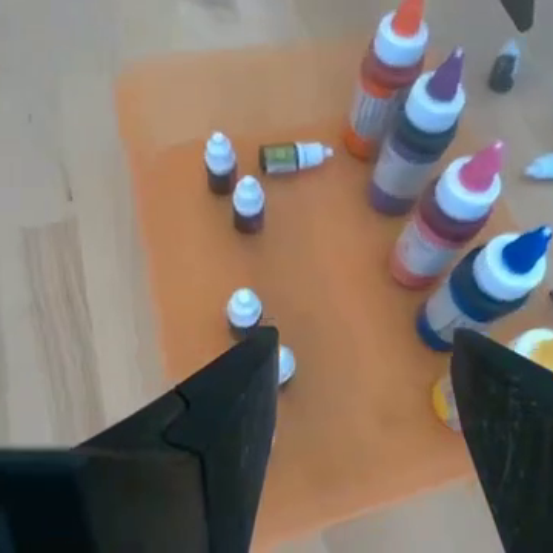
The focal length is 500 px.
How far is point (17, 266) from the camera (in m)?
0.291
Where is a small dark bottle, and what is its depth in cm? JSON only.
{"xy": [248, 197], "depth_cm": 27.8}
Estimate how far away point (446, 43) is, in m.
0.404
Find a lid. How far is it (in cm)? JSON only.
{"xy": [245, 307], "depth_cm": 25.0}
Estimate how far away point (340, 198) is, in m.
0.332
